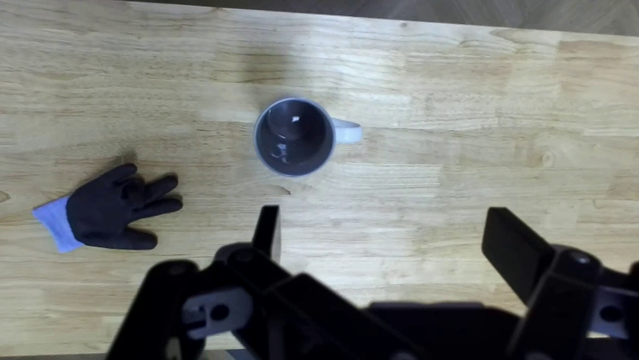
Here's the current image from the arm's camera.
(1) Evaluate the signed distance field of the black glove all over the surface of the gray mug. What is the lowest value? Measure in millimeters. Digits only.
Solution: 135
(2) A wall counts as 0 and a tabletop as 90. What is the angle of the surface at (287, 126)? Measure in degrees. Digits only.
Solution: 88
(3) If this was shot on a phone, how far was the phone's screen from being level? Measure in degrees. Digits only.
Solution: 21
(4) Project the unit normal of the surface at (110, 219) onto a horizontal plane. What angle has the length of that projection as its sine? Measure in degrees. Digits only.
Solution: 6
